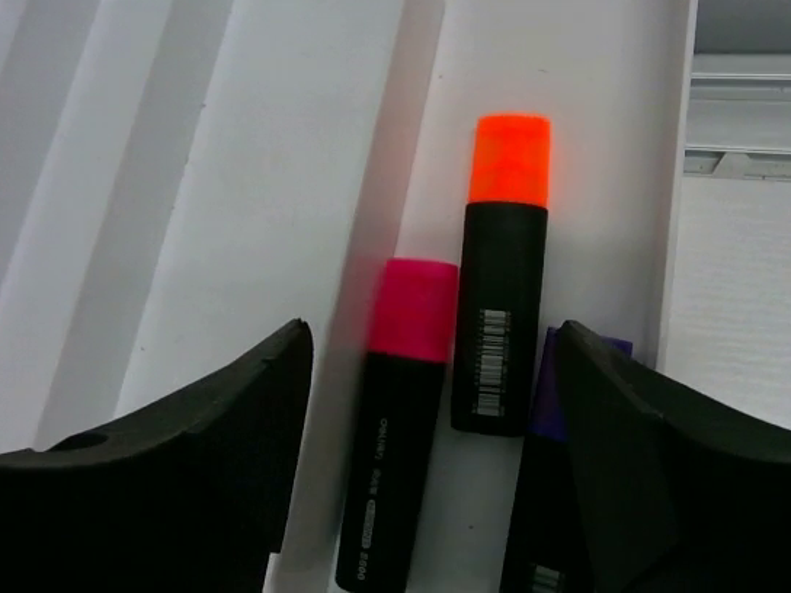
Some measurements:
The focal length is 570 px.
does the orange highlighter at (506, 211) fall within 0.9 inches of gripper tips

No.

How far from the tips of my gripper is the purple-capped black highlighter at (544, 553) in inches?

I'd put it at 2.8 inches.

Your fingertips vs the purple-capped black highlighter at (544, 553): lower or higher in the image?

The fingertips are higher in the image.

